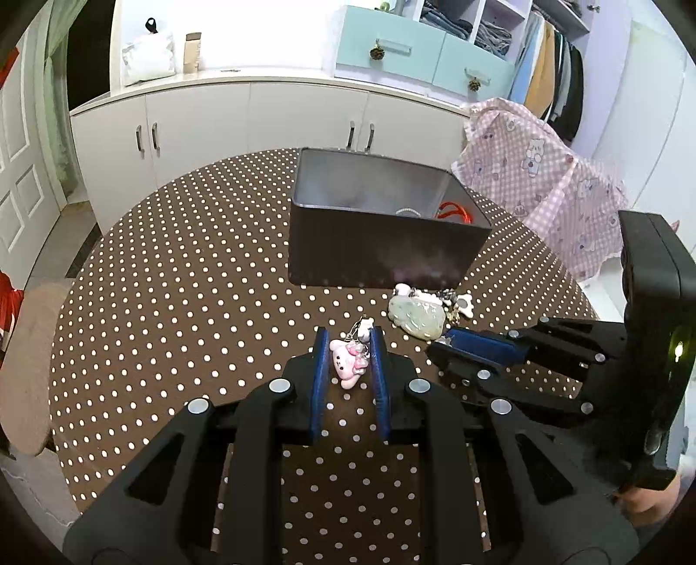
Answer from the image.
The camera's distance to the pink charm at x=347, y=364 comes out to 0.121m.
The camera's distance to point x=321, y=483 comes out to 0.102m.
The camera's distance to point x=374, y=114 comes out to 0.778m.
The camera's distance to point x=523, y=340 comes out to 0.137m.
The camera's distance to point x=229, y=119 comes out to 0.693m.
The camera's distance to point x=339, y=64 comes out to 0.715m.
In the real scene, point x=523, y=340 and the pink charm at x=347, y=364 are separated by 0.109m, point to point.
